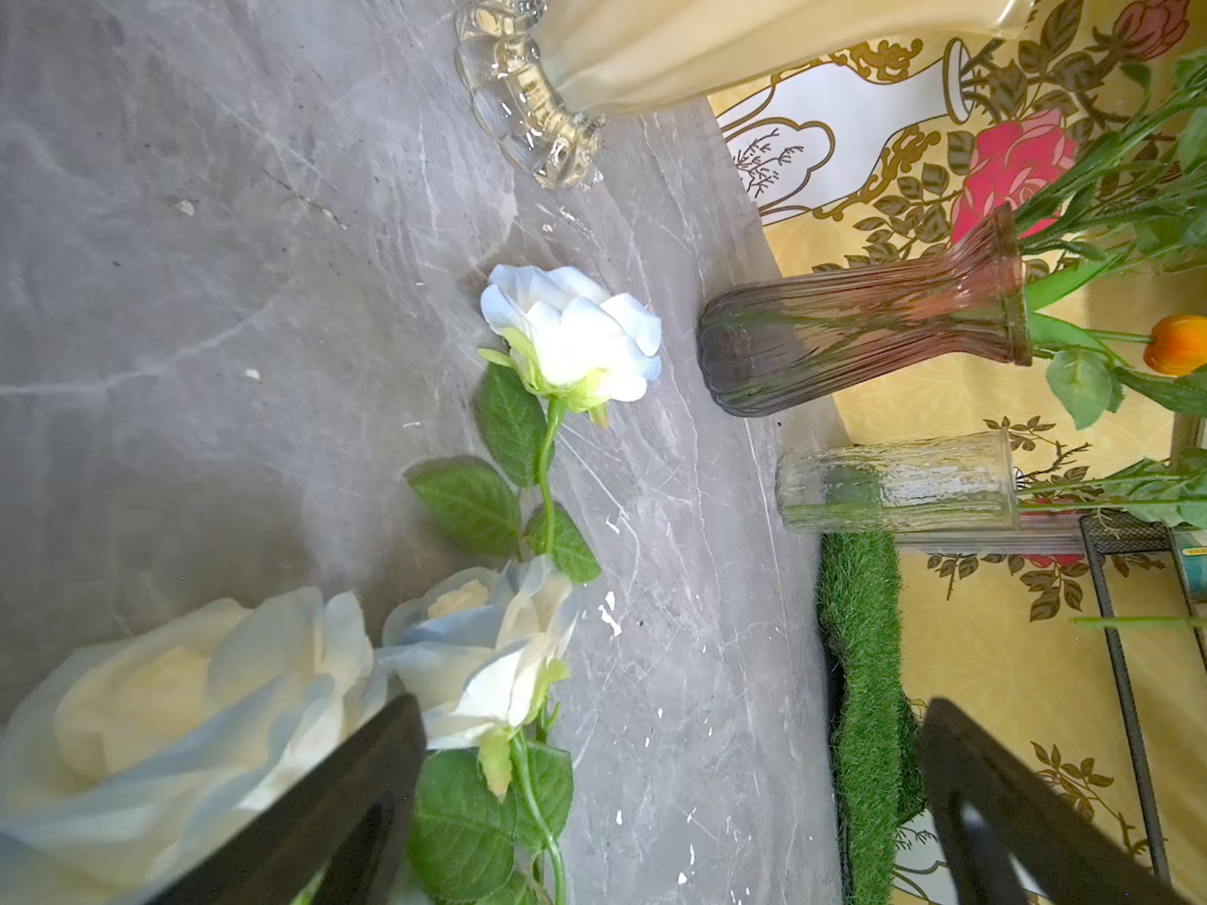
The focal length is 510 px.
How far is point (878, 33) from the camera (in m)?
0.198
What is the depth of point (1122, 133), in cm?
26.1
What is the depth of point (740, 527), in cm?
43.4
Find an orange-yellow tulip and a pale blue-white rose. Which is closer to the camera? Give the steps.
Orange-yellow tulip: at (1195, 341), depth ≈ 29.9 cm
Pale blue-white rose: at (581, 334), depth ≈ 21.7 cm
Compare the depths: 21.7 < 29.9
Closer to the camera: pale blue-white rose
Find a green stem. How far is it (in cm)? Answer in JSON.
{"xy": [556, 406], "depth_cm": 24.5}
